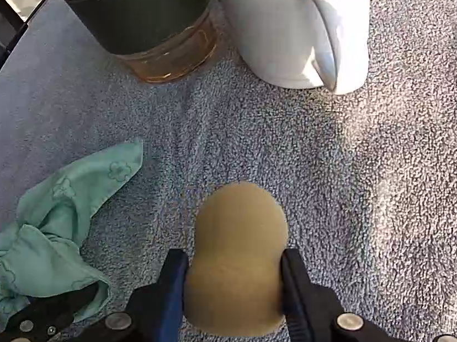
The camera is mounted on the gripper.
Determine the physical width of the tan gourd-shaped sponge. I need it in centimeters. Digits only.
Answer:
2.8
How far does the tan gourd-shaped sponge extend at its longest (centimeters)? Digits only.
Answer:
5.3
Find the depth of the green cloth. I need it in centimeters. Digits only.
Answer:
13.2
How far away from the viewer does the tan gourd-shaped sponge sit (centimeters)? Digits only.
Answer:
10.1
